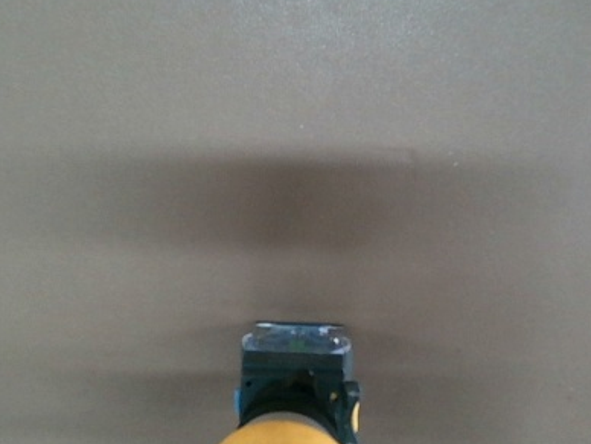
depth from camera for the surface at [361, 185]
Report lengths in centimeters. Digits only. 19.9
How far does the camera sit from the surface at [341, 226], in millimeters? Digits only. 202
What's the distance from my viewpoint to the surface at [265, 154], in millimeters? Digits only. 199
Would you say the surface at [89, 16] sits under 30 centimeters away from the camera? Yes.
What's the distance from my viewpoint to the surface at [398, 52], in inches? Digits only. 7.5
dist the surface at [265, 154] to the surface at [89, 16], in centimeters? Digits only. 7.1
